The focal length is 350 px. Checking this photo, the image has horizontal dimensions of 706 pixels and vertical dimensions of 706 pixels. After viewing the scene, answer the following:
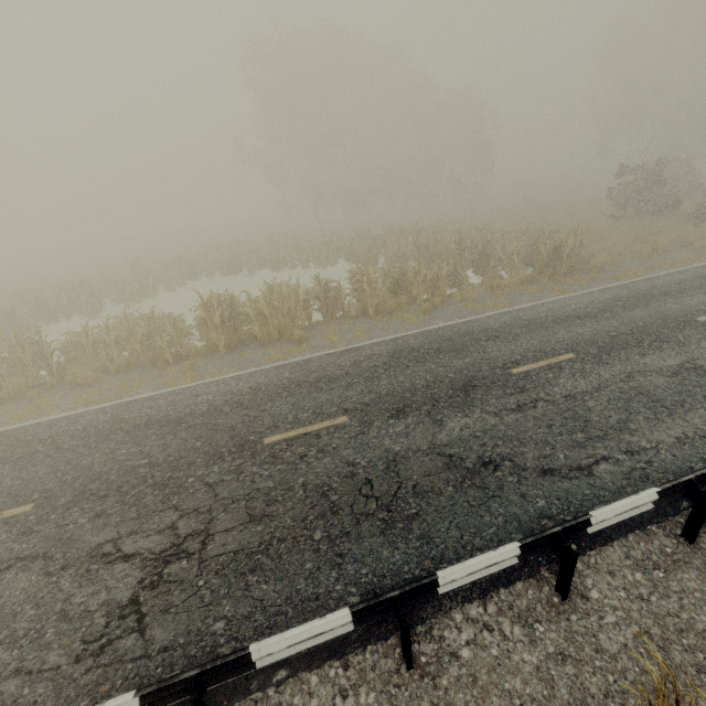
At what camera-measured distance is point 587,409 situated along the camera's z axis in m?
6.88

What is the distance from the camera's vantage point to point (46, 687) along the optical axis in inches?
154

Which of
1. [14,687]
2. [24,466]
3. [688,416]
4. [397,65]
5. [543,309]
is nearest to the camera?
[14,687]

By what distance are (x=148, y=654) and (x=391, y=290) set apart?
13847mm

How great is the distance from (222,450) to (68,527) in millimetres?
2562

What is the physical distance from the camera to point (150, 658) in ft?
13.3

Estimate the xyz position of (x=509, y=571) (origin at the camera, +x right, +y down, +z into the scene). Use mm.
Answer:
(1990, 2791, 4500)

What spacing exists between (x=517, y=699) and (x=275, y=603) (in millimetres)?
2787

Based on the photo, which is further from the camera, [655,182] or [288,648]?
[655,182]

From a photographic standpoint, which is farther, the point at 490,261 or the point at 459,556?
the point at 490,261

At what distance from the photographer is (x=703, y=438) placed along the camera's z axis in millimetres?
5980

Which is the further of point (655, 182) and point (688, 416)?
point (655, 182)

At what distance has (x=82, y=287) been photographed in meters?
19.5

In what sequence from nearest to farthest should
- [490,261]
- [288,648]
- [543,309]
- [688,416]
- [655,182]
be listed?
[288,648], [688,416], [543,309], [490,261], [655,182]

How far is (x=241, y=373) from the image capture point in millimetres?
10195

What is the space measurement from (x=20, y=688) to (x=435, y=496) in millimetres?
5442

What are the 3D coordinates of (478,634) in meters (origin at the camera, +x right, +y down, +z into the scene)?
(1.43, 3.21, 4.02)

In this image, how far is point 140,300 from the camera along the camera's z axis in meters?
20.5

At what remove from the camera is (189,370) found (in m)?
11.1
